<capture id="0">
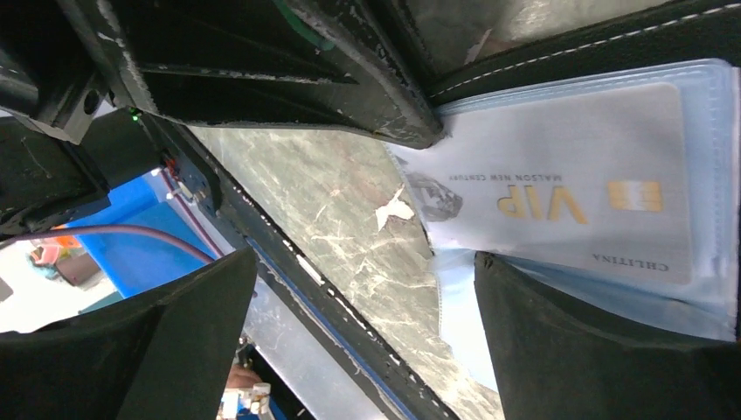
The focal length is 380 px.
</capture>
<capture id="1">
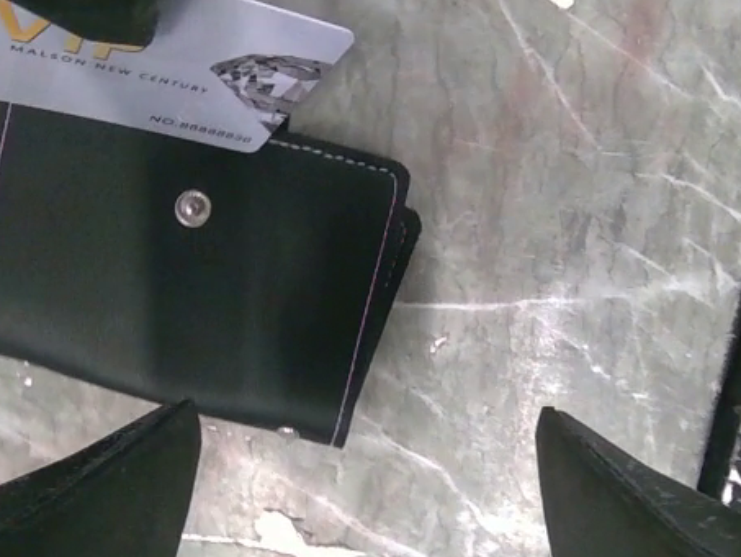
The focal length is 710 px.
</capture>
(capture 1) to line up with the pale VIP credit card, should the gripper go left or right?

left

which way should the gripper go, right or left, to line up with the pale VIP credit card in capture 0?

right

